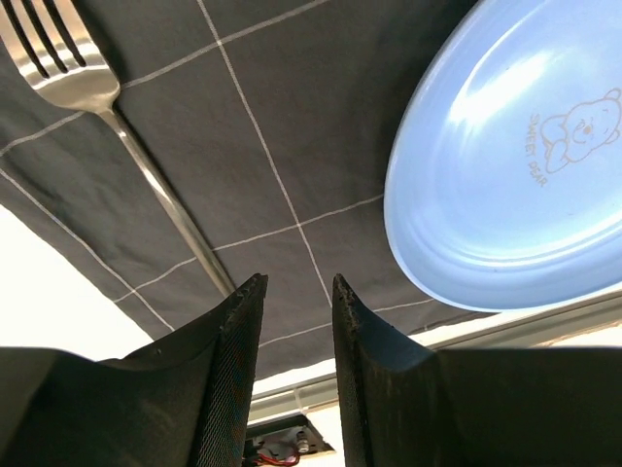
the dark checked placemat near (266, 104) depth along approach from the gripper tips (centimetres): 5.3
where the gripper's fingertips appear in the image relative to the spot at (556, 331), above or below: above
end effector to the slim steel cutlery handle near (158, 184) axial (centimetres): 4.0
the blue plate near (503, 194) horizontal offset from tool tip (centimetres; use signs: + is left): -10.5
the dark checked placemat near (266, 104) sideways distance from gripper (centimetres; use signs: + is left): +1.2
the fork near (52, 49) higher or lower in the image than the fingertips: higher
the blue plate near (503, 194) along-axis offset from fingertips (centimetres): 6.1
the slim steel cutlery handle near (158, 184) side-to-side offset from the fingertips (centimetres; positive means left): +6.1
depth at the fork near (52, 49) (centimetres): 12.3
